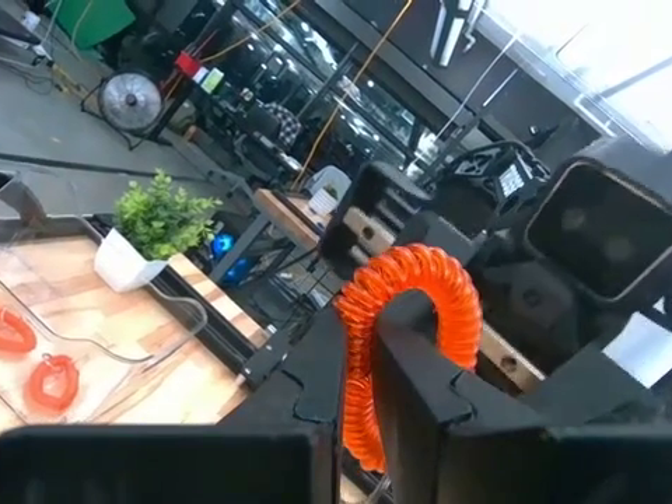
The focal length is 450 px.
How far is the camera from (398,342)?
8.8 centimetres

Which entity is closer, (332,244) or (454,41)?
(332,244)

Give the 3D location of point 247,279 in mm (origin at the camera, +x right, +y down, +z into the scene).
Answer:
(-548, 168, 2773)

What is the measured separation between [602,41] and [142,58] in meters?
4.38

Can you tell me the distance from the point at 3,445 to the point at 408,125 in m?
4.84

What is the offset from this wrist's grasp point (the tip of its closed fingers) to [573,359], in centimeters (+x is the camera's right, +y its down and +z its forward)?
(7.7, 1.7, 5.1)

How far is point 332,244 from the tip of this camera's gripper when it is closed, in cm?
8.4

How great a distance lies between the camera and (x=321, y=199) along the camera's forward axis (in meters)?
2.57

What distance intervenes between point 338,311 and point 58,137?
3881 mm

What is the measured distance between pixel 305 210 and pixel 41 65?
3.43 meters

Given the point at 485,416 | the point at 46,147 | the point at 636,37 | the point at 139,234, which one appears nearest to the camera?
the point at 485,416

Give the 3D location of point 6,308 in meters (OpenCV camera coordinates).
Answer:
(-0.332, 0.057, 0.439)

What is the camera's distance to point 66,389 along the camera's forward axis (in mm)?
410

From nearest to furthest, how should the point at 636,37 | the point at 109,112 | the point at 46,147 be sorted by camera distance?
the point at 46,147 → the point at 636,37 → the point at 109,112

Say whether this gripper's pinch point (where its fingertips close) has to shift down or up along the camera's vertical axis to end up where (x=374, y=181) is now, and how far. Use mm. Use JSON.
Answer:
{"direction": "up", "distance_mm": 51}

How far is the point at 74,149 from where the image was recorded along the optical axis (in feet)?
10.87

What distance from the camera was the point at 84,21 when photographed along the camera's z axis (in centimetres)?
443.6

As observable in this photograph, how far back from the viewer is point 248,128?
4.71 m

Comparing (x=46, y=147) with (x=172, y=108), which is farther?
(x=172, y=108)

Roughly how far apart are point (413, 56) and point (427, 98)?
433 mm

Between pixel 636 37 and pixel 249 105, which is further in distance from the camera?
pixel 249 105

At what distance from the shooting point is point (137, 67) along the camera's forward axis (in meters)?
4.68

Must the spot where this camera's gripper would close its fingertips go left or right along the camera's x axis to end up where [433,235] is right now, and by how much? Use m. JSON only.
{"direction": "right", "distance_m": 0.035}

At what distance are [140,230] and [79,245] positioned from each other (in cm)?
12.9

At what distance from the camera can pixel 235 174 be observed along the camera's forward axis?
485.8cm

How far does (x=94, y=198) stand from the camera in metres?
2.92

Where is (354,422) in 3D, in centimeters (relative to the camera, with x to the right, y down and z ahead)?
(0.4, 3.9, 10.3)
